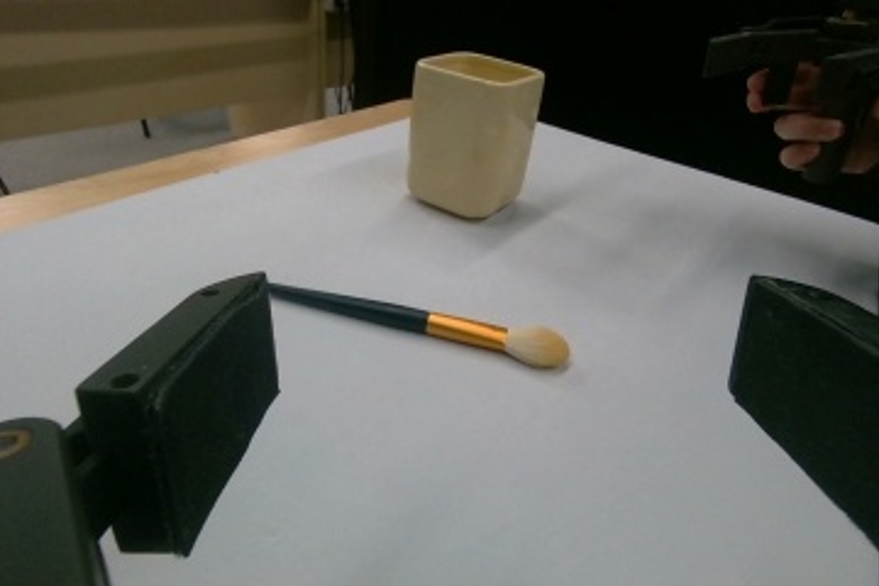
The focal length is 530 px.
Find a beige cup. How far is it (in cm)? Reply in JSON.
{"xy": [477, 91], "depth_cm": 37.4}
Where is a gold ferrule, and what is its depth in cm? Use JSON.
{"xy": [479, 335], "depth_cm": 30.1}
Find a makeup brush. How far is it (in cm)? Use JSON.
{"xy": [533, 343], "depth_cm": 29.3}
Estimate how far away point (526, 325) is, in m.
0.33
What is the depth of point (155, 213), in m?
0.39
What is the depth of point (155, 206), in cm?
39.9
